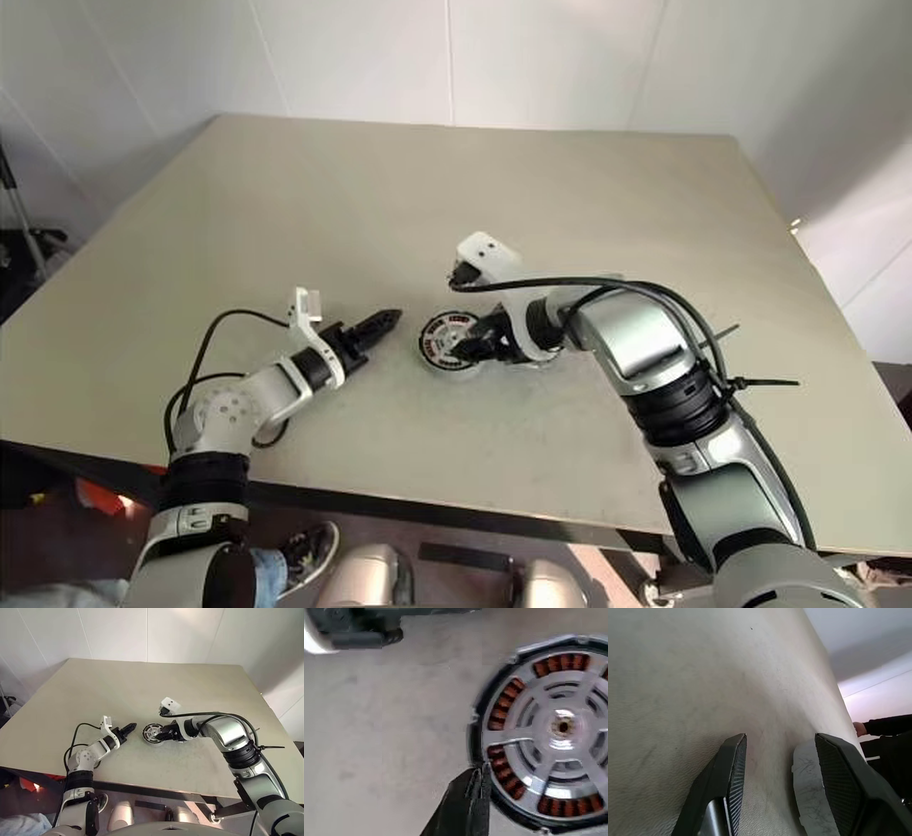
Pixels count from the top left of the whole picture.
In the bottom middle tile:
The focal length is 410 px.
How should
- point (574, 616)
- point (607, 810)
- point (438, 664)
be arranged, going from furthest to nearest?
1. point (438, 664)
2. point (574, 616)
3. point (607, 810)

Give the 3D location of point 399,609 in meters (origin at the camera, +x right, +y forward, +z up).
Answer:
(-0.027, 0.207, 0.056)

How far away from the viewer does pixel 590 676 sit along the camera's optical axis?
17.8 centimetres

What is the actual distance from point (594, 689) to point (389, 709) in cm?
13.3

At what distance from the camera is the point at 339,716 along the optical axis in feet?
0.92

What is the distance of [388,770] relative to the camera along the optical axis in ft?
0.83

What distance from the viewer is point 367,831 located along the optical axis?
248mm

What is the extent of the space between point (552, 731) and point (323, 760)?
0.16 meters

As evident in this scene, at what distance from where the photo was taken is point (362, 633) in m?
0.22

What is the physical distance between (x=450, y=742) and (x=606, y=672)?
9.9cm

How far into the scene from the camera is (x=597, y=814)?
16.1cm

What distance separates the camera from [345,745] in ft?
0.89

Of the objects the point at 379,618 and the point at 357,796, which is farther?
the point at 357,796

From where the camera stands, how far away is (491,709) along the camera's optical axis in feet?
0.64

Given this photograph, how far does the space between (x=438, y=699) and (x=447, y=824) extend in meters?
0.17

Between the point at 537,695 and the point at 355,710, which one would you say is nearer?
the point at 537,695

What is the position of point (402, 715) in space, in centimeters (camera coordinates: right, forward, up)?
(-3.1, 25.8, 0.4)
